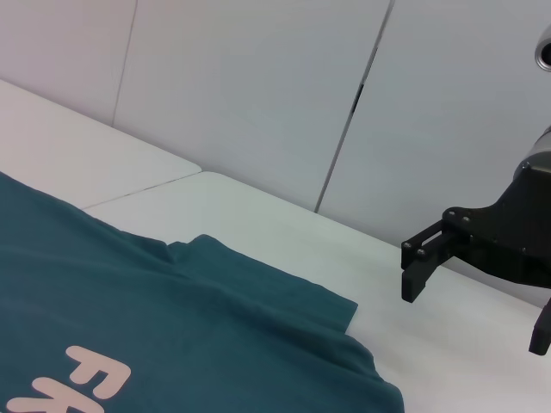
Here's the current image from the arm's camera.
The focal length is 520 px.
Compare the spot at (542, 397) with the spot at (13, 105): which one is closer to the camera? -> The spot at (542, 397).
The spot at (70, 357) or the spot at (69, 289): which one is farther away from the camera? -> The spot at (69, 289).
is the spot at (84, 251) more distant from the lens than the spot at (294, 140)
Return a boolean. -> False
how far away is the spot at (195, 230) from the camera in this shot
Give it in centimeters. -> 61.7 centimeters.
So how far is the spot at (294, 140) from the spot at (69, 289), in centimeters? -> 46.5 centimeters.
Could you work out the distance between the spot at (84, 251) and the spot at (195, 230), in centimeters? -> 15.3 centimeters.
